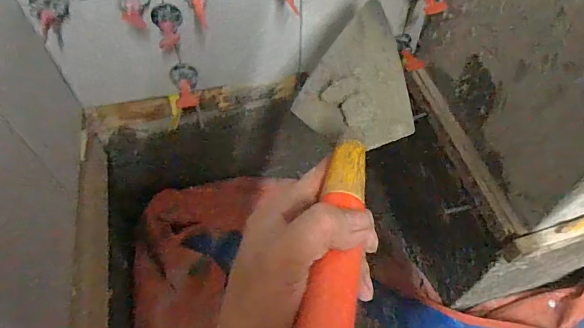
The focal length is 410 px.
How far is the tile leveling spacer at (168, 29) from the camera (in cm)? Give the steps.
Edges: (161, 2), (177, 50)
Real span ≈ 5.4 cm
Span in pixels = √((177 - 161)² + (50 - 2)²) = 51 px
Depth = focal length × real span / span in pixels = 410 × 5.4 / 51 = 43.4 cm
